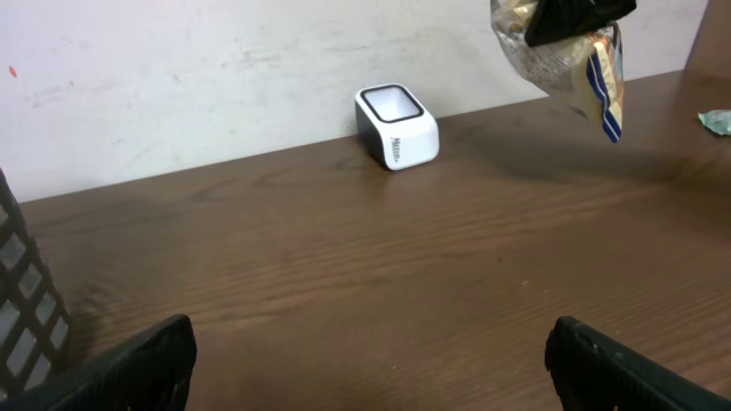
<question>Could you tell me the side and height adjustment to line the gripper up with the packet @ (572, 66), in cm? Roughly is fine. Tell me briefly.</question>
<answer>Shift it 18cm to the right and 4cm up.</answer>
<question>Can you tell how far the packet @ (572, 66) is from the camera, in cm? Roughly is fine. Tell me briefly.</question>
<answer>Close to 33cm.</answer>
